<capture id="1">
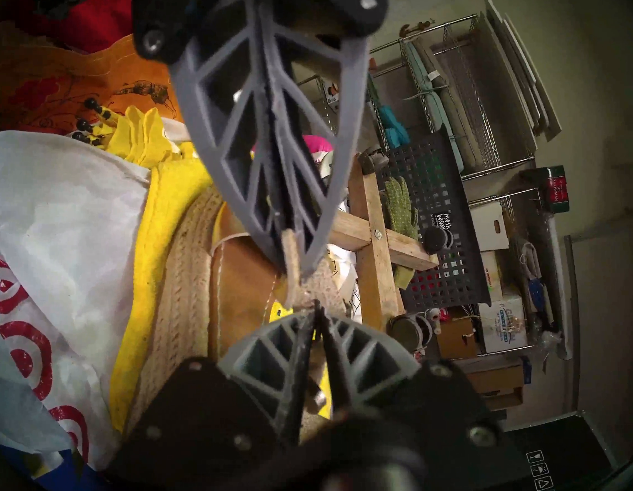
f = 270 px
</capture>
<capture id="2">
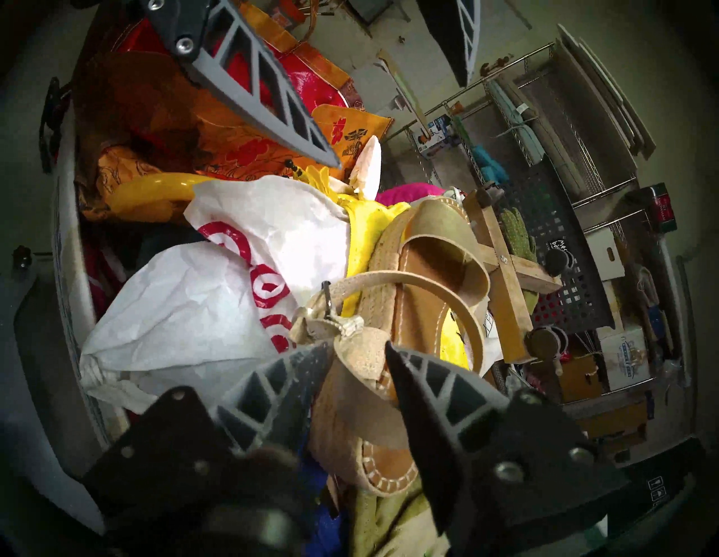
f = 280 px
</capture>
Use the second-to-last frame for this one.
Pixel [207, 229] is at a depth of 15.6 cm.
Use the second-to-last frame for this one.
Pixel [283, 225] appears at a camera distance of 7.2 cm.
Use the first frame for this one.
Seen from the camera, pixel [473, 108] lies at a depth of 190.8 cm.
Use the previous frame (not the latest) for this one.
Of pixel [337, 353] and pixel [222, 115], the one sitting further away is pixel [337, 353].
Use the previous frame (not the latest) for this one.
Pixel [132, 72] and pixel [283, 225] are 22.7 cm apart.
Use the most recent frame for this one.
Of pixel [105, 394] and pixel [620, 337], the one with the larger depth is pixel [620, 337].
